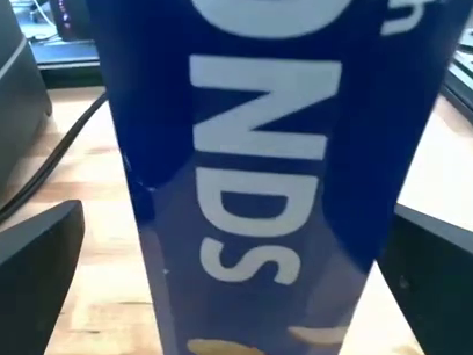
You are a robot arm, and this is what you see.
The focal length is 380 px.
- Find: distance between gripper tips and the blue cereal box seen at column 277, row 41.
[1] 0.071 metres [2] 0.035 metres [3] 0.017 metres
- 1
